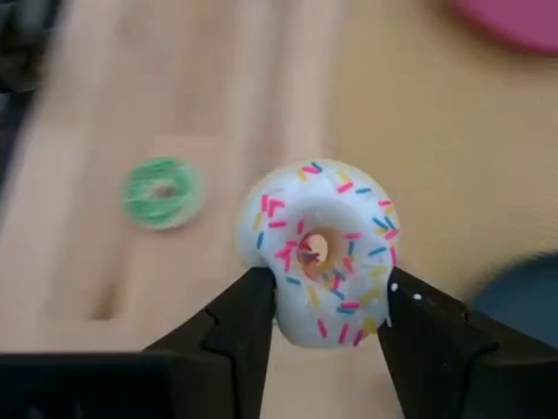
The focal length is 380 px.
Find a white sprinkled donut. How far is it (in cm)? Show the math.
Position in the image: (316, 199)
Opposite edges: (302, 346), (327, 160)
Apparent span = √((327 − 302)² + (346 − 160)²) = 188 px
True span ≈ 5.0 cm
Distance = focal length × true span ÷ apparent span = 380 × 5.0 ÷ 188 = 10.1 cm
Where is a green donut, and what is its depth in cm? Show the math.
Position in the image: (164, 185)
Opposite edges: (124, 193), (201, 193)
Apparent span = 201 − 124 = 77 px
True span ≈ 5.1 cm
Distance = focal length × true span ÷ apparent span = 380 × 5.1 ÷ 77 = 25.2 cm
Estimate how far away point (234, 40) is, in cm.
28.9
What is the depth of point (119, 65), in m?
0.278
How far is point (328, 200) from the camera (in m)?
0.099
